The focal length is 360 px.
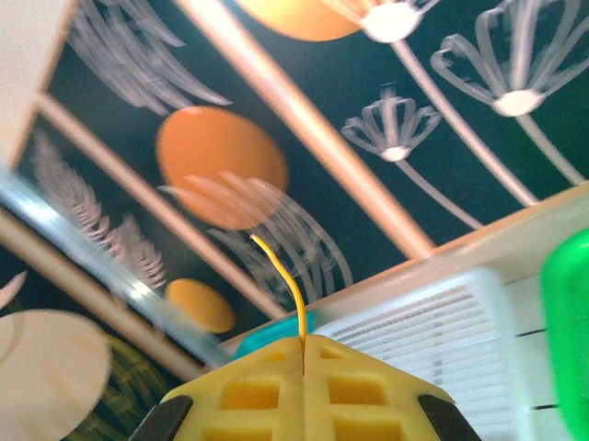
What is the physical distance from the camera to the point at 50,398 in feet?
2.226

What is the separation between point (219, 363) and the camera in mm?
919

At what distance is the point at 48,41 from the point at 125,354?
0.621 m

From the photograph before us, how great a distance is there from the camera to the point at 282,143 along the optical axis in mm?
536

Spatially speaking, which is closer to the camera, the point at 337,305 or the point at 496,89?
the point at 496,89

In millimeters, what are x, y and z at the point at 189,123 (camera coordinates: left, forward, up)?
(163, 564, 157)

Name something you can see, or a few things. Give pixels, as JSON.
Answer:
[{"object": "single yellow wire", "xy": [293, 288]}]

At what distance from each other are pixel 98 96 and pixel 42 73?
103mm

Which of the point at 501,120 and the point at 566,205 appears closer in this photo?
the point at 501,120

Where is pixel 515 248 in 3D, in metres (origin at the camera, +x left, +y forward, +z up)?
(-0.314, 0.511, -0.034)

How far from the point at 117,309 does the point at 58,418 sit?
0.763 feet

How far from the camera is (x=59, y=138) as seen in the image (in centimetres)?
67.0

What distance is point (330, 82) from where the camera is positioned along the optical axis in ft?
1.513

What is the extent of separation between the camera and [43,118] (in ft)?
2.136

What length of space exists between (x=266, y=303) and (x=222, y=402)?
721 mm

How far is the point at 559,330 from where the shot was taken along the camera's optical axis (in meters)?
0.350

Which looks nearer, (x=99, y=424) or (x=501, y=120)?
(x=501, y=120)

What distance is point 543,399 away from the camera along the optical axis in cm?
40.5
